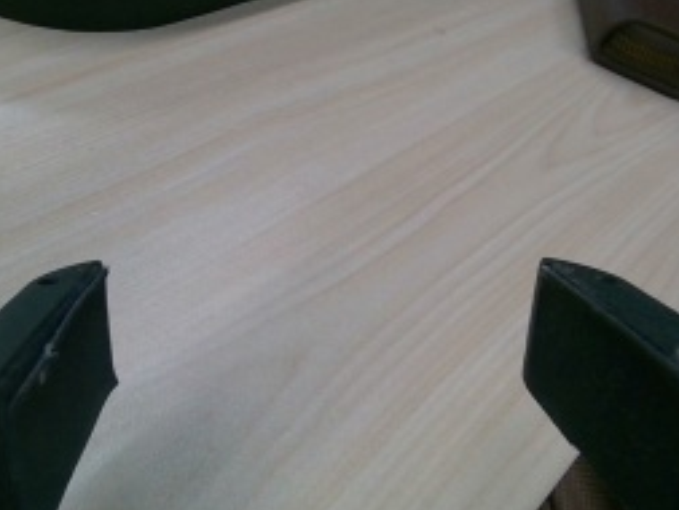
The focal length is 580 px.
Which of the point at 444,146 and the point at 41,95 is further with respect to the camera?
the point at 444,146

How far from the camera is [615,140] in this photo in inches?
10.53

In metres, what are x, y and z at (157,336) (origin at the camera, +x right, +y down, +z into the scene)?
(-0.048, 0.022, 0.149)

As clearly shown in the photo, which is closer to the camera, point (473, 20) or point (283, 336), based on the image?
point (283, 336)

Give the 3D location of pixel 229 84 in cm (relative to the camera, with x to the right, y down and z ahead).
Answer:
(-4.1, -6.2, 21.0)

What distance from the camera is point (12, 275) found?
14.4 centimetres

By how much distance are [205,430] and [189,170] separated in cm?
8.3

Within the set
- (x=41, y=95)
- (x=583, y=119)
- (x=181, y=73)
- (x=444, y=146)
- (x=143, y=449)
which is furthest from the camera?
(x=583, y=119)

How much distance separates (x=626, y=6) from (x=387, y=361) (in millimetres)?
220

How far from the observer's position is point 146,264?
6.27 inches

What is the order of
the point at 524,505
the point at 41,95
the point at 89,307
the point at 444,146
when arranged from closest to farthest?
the point at 89,307 < the point at 524,505 < the point at 41,95 < the point at 444,146

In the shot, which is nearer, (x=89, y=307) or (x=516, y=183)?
(x=89, y=307)

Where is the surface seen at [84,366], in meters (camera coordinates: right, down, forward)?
(-0.038, 0.017, 0.083)

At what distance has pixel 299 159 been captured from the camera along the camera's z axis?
0.201 m

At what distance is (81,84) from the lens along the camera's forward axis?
18.6 cm

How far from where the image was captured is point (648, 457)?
0.077 m

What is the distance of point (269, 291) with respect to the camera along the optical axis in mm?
169

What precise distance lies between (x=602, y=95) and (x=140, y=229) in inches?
8.86

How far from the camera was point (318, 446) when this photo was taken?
0.488 feet

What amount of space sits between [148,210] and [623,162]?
0.199 metres

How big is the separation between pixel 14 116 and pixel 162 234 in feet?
0.203

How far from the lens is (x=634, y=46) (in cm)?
28.9

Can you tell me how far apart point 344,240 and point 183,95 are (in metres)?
0.077
